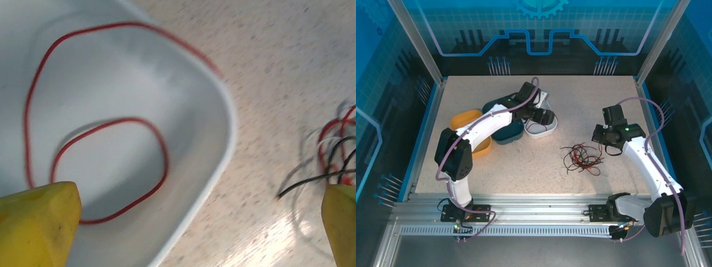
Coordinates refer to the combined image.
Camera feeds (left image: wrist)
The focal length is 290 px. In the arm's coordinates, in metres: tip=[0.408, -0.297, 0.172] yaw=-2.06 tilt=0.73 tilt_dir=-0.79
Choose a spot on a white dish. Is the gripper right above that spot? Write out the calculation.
White dish: pixel (229, 124)
Where the gripper would land: (153, 173)
Gap right in the image ~ 0.045 m
Gap up in the image ~ 0.035 m
Image right, in the arm's axes = (cos(yaw), sin(yaw)) = (cos(-2.06), sin(-2.06)) = (-0.470, -0.883)
Image up, in the arm's axes = (-sin(yaw), cos(yaw)) = (0.883, -0.470)
Move = gap right * image right + gap up * image up = 0.045 * (-0.470, -0.883) + 0.035 * (0.883, -0.470) = (0.010, -0.056) m
Target = tip + move = (0.408, -0.297) + (0.010, -0.056) = (0.418, -0.353) m
Distance to move = sqrt(0.010**2 + (-0.056)**2) = 0.057 m
Lined up (within 0.02 m)? 0.057 >= 0.02, so no
